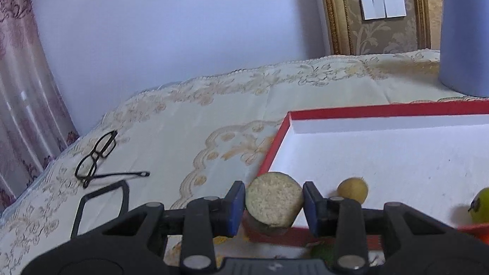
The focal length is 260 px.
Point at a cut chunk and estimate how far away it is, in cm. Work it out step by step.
Pixel: (274, 198)
Edges: (272, 234), (276, 171)
Span in the image = √((276 − 272)² + (234 − 171)²) = 63 px
Actual span ≈ 3.4 cm
Depth = focal length × actual span / span in the image = 260 × 3.4 / 63 = 14.0 cm
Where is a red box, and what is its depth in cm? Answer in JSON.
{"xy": [406, 109], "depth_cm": 30.8}
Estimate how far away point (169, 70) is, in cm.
95.7
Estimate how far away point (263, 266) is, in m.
0.060
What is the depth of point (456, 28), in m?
0.344
